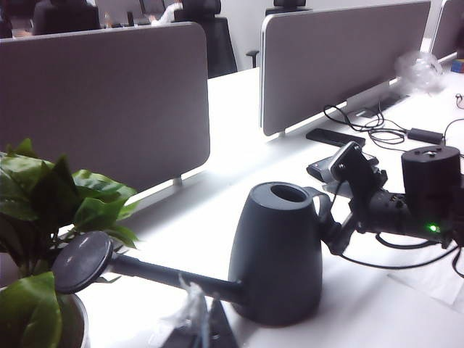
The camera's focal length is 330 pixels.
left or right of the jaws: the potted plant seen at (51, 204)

left

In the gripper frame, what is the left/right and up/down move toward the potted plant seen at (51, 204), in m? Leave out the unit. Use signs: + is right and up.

-0.169, -0.097

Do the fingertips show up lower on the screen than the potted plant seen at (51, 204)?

yes

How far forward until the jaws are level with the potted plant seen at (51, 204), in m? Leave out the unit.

0.193

